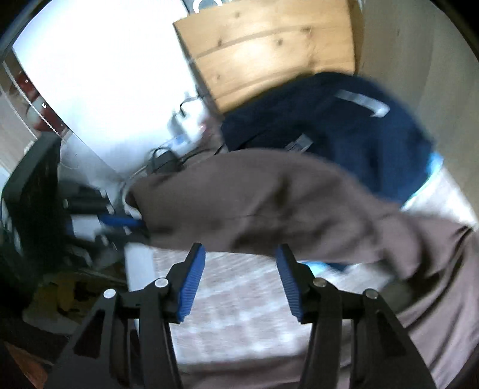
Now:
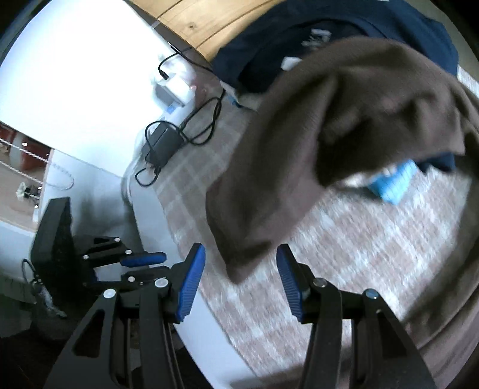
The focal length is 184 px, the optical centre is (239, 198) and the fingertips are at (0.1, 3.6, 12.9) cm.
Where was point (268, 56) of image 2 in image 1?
[262, 142]
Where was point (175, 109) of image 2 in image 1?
[182, 142]
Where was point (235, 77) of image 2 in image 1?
[233, 148]
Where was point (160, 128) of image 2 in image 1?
[166, 155]
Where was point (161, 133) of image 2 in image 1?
[165, 161]
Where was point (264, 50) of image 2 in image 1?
[262, 135]
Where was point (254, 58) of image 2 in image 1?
[252, 139]
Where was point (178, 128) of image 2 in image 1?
[179, 159]
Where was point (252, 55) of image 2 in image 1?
[252, 134]
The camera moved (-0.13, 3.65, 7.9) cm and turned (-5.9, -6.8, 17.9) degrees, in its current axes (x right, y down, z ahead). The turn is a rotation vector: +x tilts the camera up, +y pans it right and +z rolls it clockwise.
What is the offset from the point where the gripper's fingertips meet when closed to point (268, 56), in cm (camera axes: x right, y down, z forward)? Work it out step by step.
In image 1: (262, 142)
Lens distortion: too large to triangulate
Depth by eye ≈ 14.1 cm
Right of the camera ≈ 2.9 cm
Down from the camera ≈ -14.2 cm
Offset = (right, down, depth) - fingertips = (2.9, -14.2, 14.1) - (0.1, 3.6, 12.9) = (2.8, -17.8, 1.2) cm
Between the fingers? no
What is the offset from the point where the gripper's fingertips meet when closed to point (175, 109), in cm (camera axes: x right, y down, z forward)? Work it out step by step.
In image 1: (182, 142)
Lens distortion: too large to triangulate
Depth by eye ≈ 27.4 cm
Right of the camera ≈ -10.9 cm
Down from the camera ≈ -15.2 cm
Offset = (right, down, depth) - fingertips = (-10.9, -15.2, 27.4) - (0.1, 3.6, 12.9) = (-11.0, -18.8, 14.5) cm
Between the fingers? no
